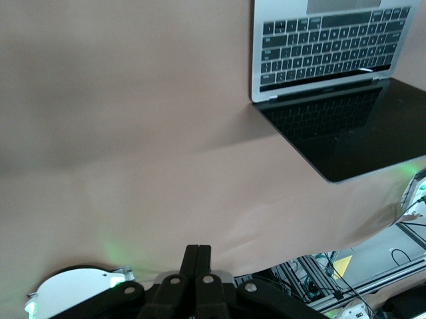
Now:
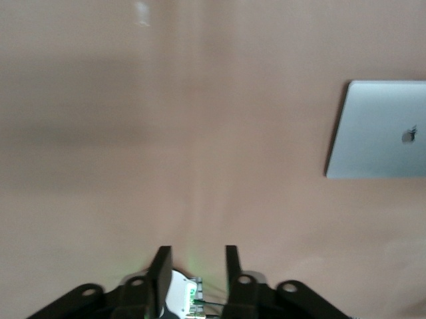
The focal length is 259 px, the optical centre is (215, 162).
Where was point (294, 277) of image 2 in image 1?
[242, 233]
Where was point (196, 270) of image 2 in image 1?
[119, 259]
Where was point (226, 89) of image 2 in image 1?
out of view
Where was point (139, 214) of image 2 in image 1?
out of view
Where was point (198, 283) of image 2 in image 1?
[127, 272]
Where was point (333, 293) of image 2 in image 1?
[286, 237]
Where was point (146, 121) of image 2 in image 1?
out of view
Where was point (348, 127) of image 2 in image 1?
[268, 20]
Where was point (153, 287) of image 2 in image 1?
on the gripper
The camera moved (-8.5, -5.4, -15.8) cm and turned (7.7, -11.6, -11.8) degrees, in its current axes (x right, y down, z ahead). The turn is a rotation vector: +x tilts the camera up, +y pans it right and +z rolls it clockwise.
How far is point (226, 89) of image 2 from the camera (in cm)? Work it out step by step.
Same point in image 1: out of view, so can't triangulate
Estimated depth ≈ 46.6 cm
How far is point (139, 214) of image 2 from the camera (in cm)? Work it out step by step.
Same point in image 1: out of view, so can't triangulate
Estimated depth ≈ 59.3 cm
